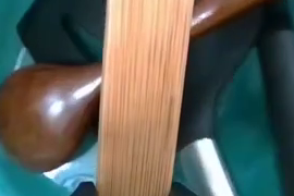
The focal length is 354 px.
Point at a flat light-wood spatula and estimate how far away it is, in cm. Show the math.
Pixel: (139, 107)
Edge pixels: (99, 137), (176, 140)
Apparent size = √((176 − 99)² + (140 − 137)²) = 77 px
True size ≈ 2.0 cm
Distance = focal length × true size ÷ apparent size = 354 × 2.0 ÷ 77 = 9.2 cm
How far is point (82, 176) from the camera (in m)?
0.212
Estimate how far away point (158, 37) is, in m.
0.083
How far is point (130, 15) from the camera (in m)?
0.082
